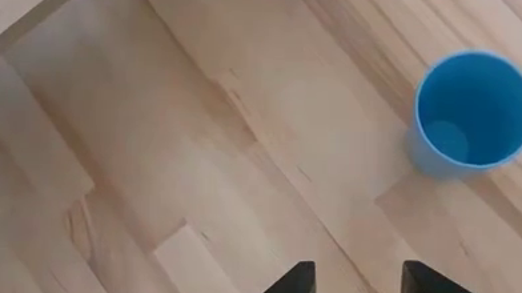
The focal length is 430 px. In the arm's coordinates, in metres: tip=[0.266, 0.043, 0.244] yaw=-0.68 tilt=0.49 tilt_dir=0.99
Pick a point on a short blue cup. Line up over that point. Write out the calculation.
Short blue cup: at (470, 133)
Going straight down, the gripper lands at: (352, 264)
Error right in the picture ≈ 0.101 m
Error up in the picture ≈ 0.112 m
Picture right, in the arm's axes = (cos(yaw), sin(yaw)) = (cos(-0.68), sin(-0.68)) = (0.778, -0.629)
Picture up, in the arm's axes = (-sin(yaw), cos(yaw)) = (0.629, 0.778)
Move = error right · picture right + error up · picture up = 0.101 · (0.778, -0.629) + 0.112 · (0.629, 0.778) = (0.149, 0.024) m
New position = tip + move = (0.266, 0.043) + (0.149, 0.024) = (0.415, 0.067) m
Length of the move = √(0.149² + 0.024²) = 0.151 m
Lined up before the move (within 0.02 m)? 0.151 ≥ 0.02, so no
